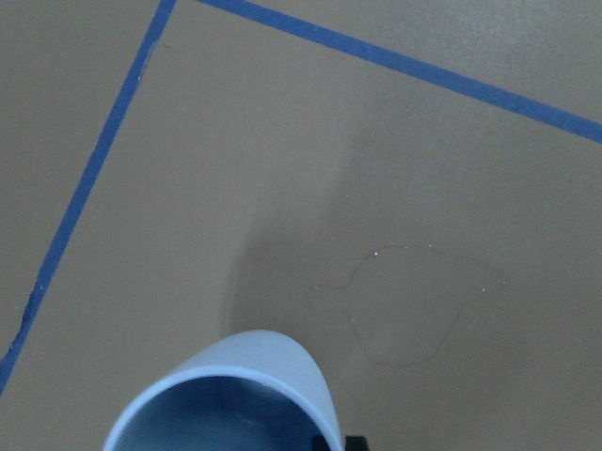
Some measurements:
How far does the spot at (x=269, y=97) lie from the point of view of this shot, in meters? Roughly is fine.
0.26 m
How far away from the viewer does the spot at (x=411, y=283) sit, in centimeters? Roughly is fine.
24 cm
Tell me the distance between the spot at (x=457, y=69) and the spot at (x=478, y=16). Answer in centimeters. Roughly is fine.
3 cm
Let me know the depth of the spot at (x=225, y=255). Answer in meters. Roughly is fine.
0.26 m
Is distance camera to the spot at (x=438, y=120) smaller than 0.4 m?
Yes
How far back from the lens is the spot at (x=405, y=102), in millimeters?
252 mm
